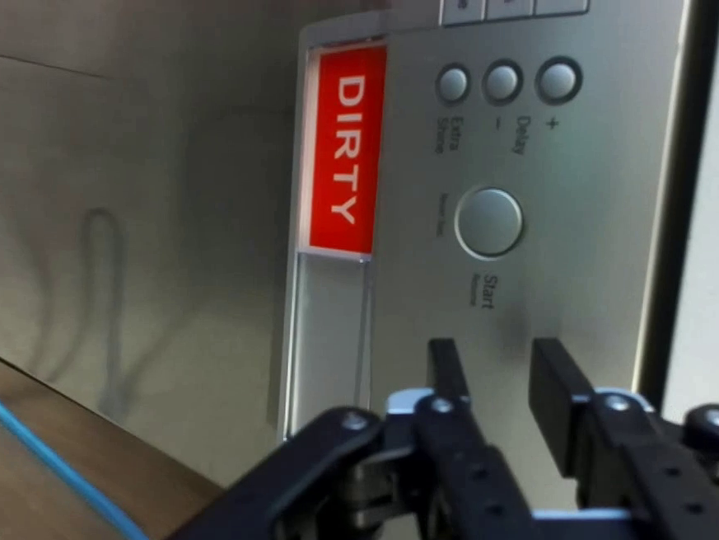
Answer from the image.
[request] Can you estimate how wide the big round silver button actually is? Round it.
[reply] 2 cm
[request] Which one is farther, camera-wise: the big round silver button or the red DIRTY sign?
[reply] the red DIRTY sign
